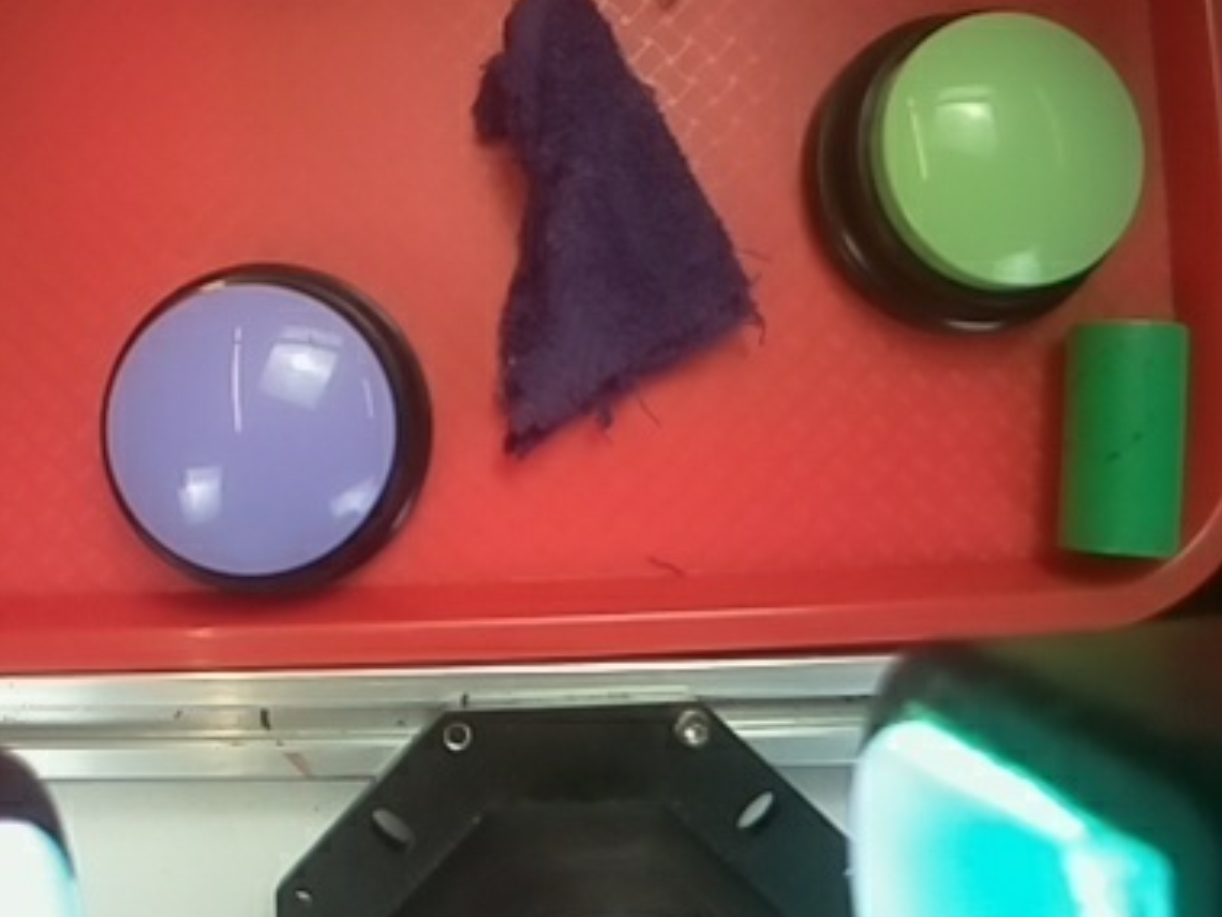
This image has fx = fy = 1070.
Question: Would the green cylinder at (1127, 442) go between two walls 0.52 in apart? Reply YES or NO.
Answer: NO

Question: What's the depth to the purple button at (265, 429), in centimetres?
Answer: Approximately 25.7 cm.

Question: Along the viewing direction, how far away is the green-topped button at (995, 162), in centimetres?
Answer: I'd estimate 26.5 cm.

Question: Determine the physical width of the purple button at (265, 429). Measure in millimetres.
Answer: My estimate is 81 mm.

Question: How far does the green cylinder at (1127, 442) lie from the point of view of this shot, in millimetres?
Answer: It's about 274 mm away.

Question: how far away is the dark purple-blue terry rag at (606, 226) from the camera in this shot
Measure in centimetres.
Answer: Approximately 27.0 cm.

